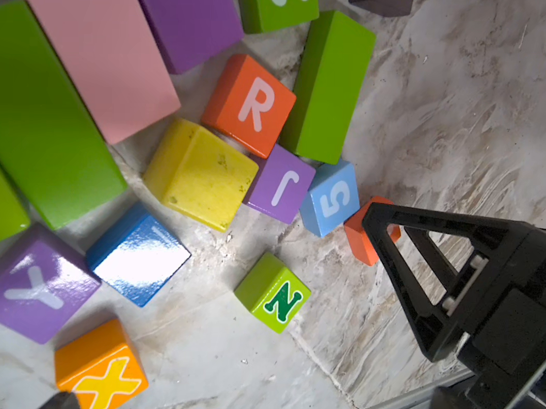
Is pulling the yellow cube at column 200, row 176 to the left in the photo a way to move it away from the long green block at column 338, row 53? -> Yes
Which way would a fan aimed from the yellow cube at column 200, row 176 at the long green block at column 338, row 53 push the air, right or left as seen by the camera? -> Right
